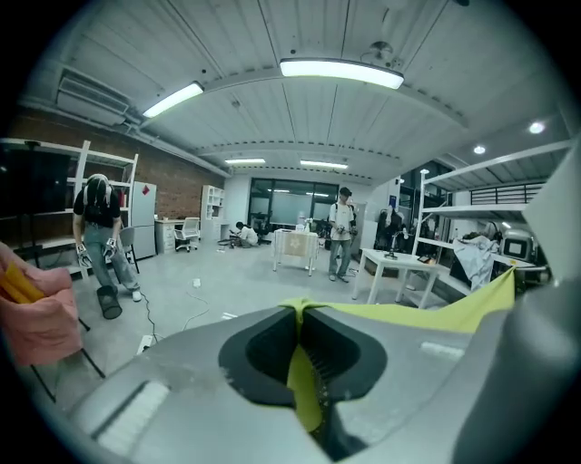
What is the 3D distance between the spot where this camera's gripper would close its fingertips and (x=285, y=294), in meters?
1.800

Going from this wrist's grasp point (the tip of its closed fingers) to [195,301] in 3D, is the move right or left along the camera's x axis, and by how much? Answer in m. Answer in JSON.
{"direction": "left", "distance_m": 1.109}

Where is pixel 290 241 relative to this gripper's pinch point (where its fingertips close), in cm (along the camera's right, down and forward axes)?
(-7.2, 1.5, 222.7)

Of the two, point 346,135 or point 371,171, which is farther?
point 371,171

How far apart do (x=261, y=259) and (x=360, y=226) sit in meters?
3.172

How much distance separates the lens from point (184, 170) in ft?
9.651

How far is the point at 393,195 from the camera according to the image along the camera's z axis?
4.115 meters

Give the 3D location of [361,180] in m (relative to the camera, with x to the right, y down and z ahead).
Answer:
(2.277, -1.940, 4.175)

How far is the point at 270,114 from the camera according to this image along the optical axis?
1.800m

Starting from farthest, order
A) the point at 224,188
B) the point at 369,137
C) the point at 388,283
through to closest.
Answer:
1. the point at 224,188
2. the point at 388,283
3. the point at 369,137

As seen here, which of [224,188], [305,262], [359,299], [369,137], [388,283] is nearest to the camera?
[359,299]

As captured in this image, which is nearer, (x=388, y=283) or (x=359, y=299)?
(x=359, y=299)

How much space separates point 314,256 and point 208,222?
137.65 inches

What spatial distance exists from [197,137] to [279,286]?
3.684m

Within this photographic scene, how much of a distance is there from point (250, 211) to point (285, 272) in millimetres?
3154

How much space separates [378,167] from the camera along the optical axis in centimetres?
312.9

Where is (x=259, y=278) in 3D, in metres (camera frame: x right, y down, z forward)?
(-0.567, 0.659, 2.095)

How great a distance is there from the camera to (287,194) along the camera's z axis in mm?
4590

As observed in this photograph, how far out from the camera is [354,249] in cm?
420.3

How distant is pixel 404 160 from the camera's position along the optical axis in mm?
2331

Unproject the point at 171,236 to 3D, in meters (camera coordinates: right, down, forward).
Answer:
(-2.785, -0.036, 2.465)

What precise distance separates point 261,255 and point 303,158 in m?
2.870

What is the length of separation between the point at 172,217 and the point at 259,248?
2.566m

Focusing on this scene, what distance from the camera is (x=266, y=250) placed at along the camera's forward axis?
3.842 m

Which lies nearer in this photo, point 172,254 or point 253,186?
point 172,254

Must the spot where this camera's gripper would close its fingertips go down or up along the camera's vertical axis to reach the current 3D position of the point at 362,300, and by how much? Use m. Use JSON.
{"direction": "down", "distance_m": 0.842}

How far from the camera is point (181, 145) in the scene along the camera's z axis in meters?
2.570
